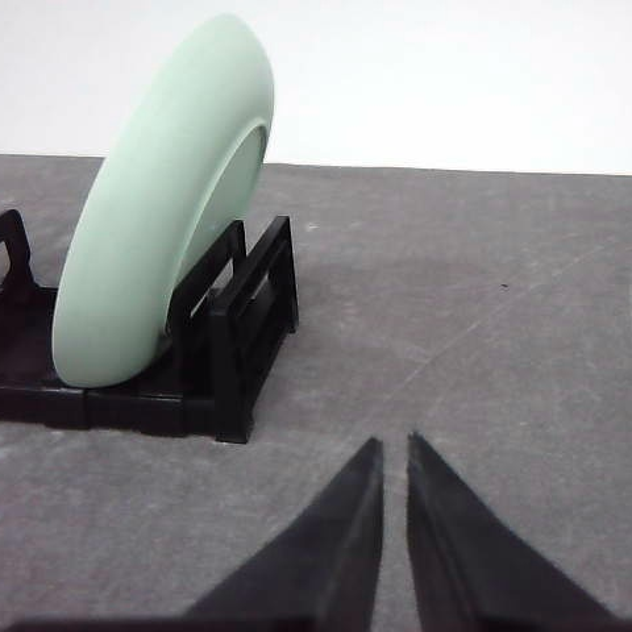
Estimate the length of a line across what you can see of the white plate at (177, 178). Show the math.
True span: about 17.5 cm
Edge pixels: (60, 376), (260, 44)
Apparent span = sqrt((260 - 60)^2 + (376 - 44)^2) = 388 px
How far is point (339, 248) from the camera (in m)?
0.513
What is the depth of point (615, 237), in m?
0.538
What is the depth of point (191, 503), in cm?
27.1
